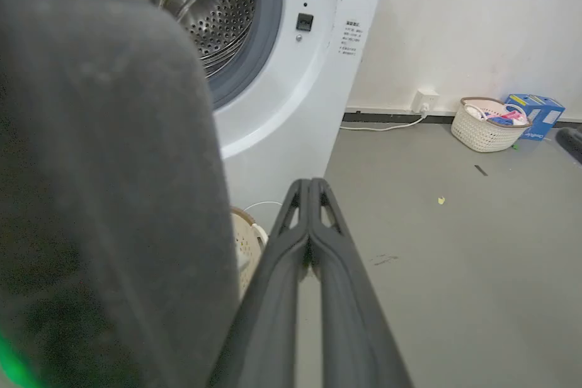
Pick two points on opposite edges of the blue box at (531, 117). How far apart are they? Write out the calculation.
Physical span ~ 21.5 cm
Endpoints: (528, 138), (536, 96)
Span in the image = sqrt((536 - 528)**2 + (138 - 96)**2) = 43 px
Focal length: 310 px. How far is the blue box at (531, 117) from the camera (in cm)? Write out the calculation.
Depth = focal length * physical span / span in the image = 310 * 21.5 / 43 = 155.0 cm
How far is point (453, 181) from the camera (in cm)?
110.9
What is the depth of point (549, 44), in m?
1.301
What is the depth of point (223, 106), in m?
0.471
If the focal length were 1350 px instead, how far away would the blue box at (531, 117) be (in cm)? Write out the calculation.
Depth = focal length * physical span / span in the image = 1350 * 21.5 / 43 = 675.0 cm
